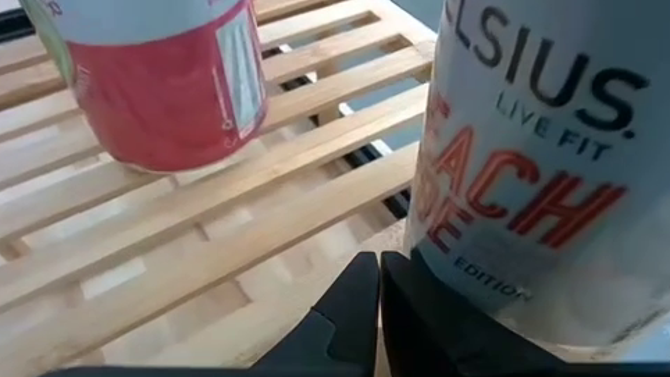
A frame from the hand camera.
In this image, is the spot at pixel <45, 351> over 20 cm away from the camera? No
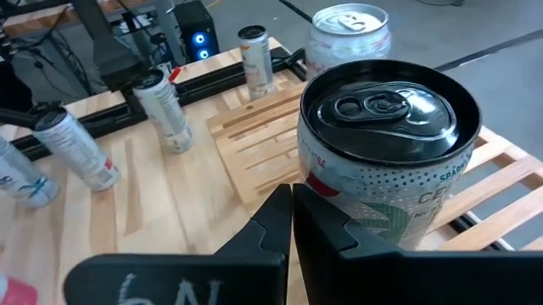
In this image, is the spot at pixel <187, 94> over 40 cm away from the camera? Yes
